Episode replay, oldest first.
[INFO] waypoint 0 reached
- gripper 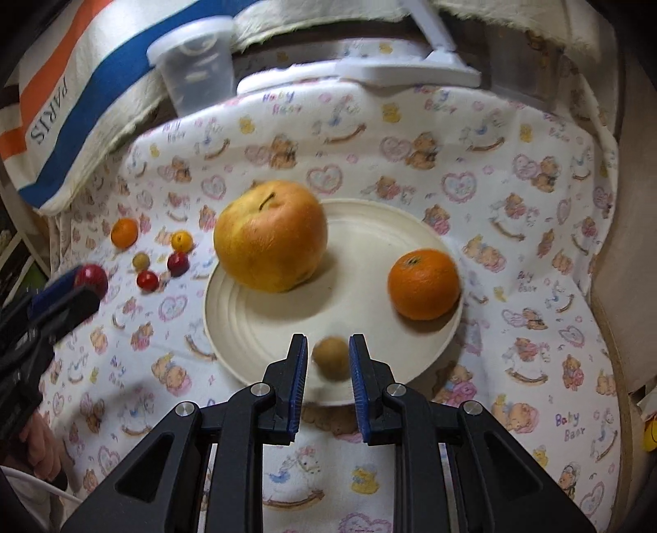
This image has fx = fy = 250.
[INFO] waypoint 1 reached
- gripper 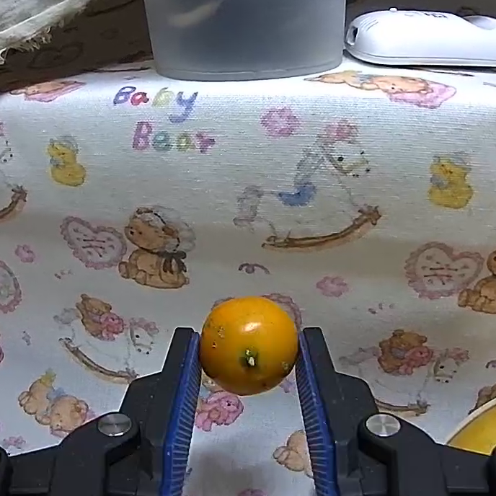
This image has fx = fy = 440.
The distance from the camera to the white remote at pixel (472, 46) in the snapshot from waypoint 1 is 14.8 cm.
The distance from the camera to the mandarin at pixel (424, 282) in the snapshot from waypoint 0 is 14.4 cm.
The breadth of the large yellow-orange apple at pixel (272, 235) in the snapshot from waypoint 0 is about 8.0 cm.
